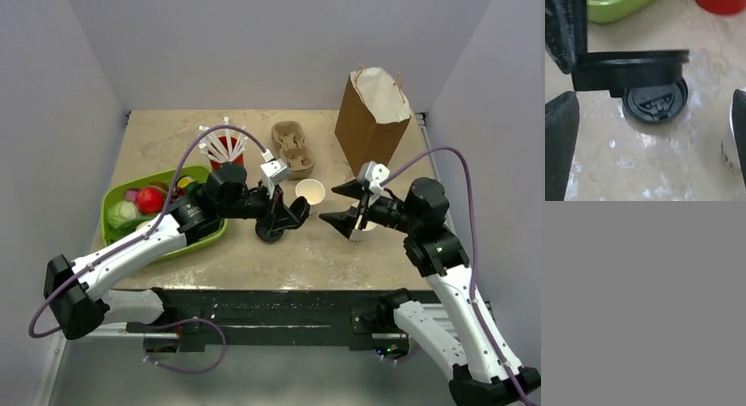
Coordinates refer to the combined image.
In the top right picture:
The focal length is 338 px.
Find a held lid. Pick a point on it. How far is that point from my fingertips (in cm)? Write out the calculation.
Where the fingertips would meet: at (654, 97), depth ≈ 14.9 cm
Held lid: at (629, 71), depth ≈ 20.2 cm
Forward = object depth − fingertip depth = 20.2 − 14.9 = 5.3 cm
Right of the fingertips ≈ -1.5 cm
Down from the fingertips ≈ -1.0 cm
Straight-line distance = √(forward² + right² + down²) = √(5.3² + (-1.5)² + (-1.0)²) = 5.6 cm
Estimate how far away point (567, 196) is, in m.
0.407
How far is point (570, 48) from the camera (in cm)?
20.1
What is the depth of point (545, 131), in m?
0.103
